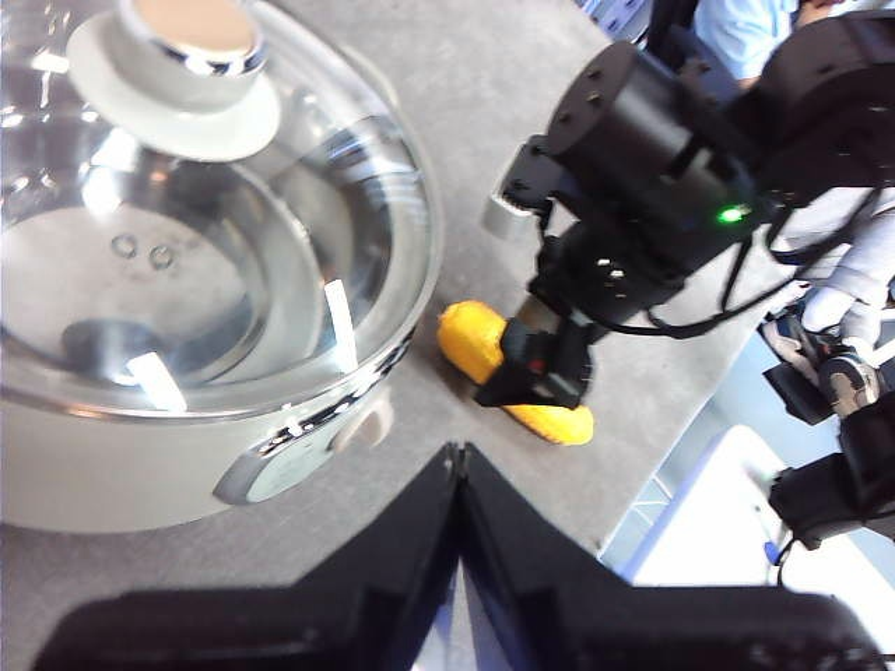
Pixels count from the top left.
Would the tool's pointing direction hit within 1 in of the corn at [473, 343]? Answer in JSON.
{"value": false}
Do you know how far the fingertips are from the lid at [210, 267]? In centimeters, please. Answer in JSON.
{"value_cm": 26.9}
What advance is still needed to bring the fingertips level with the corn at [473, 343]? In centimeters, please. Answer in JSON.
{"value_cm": 27.8}
